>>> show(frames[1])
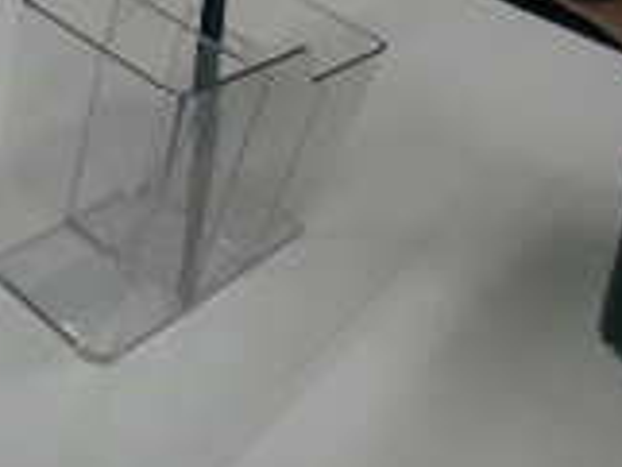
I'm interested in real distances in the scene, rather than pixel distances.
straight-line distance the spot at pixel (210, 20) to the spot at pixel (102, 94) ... 0.08 m
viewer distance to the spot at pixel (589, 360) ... 0.35 m
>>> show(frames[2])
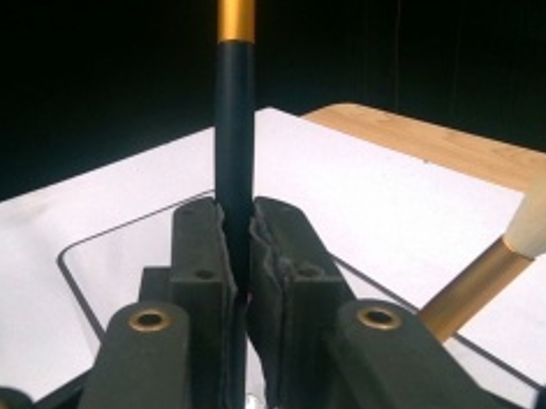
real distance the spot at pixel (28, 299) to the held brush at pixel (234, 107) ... 0.25 m
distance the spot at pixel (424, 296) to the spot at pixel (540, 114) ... 1.34 m
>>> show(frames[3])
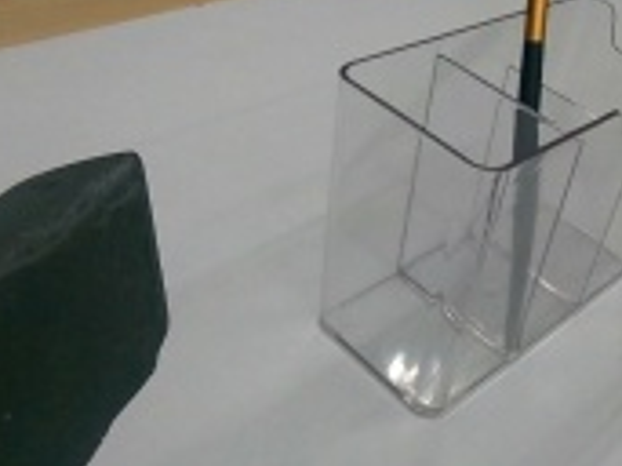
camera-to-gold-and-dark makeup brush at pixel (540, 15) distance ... 0.26 m
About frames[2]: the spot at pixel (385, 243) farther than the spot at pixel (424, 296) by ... 0.04 m
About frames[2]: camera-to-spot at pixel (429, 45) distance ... 1.43 m
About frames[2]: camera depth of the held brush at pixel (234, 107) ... 0.09 m
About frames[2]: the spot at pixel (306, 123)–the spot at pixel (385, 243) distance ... 0.22 m
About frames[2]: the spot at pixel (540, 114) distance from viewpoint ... 1.43 m
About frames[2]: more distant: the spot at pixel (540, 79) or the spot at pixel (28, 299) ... the spot at pixel (540, 79)
